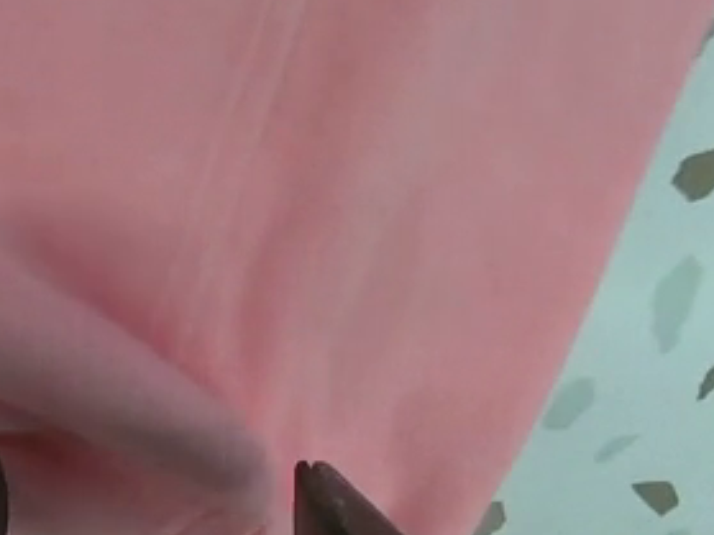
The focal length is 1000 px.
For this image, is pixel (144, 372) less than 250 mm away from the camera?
Yep.
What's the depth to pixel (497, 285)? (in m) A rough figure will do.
Roughly 0.20 m from the viewpoint.
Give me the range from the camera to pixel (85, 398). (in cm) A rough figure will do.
Depth: 15 cm.
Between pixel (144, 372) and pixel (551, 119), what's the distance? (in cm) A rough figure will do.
My estimate is 9 cm.
